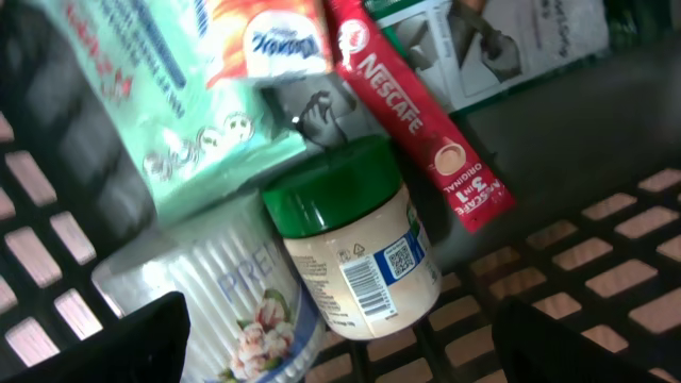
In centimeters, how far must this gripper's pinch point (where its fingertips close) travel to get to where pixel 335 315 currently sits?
6.9

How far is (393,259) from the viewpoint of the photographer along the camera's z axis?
0.149 meters

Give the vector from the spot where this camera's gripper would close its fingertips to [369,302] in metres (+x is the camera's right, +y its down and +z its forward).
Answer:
(0.013, 0.015, 0.056)

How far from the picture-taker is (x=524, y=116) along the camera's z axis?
0.202 metres

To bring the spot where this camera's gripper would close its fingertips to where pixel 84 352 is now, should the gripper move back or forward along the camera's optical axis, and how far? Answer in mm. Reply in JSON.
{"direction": "back", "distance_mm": 34}

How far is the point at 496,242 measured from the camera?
0.213m

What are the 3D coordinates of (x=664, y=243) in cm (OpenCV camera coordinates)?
(15.2, 2.4, 16.1)

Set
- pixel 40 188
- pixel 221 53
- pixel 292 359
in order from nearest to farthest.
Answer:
1. pixel 221 53
2. pixel 292 359
3. pixel 40 188

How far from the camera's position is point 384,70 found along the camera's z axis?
17.5cm

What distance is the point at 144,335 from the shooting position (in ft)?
0.245

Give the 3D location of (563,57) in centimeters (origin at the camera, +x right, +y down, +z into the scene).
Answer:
(12.5, -7.6, 19.3)

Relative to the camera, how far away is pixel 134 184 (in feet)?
0.653

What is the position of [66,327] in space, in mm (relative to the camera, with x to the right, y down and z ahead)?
(-129, 63, 159)

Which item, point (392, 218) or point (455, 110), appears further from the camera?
point (455, 110)

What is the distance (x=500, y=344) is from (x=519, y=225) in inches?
5.54

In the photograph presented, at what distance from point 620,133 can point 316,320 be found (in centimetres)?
21.1

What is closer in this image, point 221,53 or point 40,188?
point 221,53

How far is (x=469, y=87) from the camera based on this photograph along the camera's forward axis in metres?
0.193

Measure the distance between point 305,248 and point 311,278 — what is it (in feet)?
0.051

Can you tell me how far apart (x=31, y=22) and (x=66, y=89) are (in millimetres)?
33

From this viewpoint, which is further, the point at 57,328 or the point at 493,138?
the point at 493,138

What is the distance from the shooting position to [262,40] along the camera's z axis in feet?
0.445

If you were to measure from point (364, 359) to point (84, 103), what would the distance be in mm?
203

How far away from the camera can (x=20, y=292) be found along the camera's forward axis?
0.148 meters

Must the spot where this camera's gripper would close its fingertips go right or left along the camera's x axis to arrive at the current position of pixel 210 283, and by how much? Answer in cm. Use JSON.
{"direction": "left", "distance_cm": 5.3}

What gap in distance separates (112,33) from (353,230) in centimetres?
13.7

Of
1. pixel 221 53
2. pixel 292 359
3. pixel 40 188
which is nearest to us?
pixel 221 53
